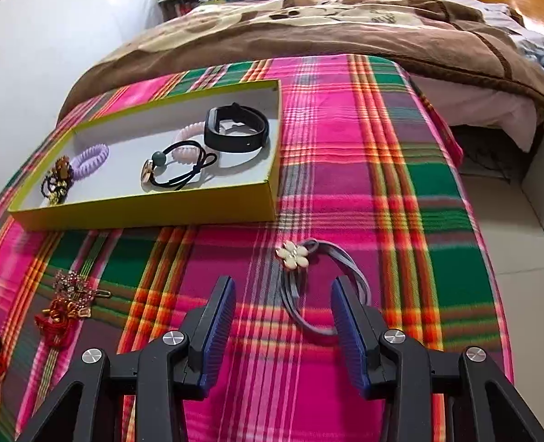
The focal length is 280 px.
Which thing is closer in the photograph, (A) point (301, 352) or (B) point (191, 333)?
(B) point (191, 333)

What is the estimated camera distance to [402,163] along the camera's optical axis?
0.191 metres

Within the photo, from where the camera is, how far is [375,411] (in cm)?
9.7

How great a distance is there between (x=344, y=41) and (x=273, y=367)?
742 millimetres

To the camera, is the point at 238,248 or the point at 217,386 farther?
the point at 238,248

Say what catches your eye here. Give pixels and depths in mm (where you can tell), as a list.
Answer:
- grey flower hair tie [319,286]
- yellow tray [146,208]: 172 mm

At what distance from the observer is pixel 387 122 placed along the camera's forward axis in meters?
0.229

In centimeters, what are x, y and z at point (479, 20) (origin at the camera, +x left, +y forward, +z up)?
(-90.5, 73.0, 87.4)

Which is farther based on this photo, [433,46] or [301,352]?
[433,46]

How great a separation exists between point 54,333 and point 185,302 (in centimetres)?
10.8

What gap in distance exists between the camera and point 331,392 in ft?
0.351

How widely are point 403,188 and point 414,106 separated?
5.15 inches

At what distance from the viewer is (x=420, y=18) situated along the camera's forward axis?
0.785 metres

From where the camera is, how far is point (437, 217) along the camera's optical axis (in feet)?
0.511

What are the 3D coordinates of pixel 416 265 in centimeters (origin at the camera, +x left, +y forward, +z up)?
(-7.9, 13.9, -2.5)

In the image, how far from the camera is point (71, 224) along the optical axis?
19.5 centimetres

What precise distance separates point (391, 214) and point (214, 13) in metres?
1.436

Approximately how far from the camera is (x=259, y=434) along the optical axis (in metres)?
0.098
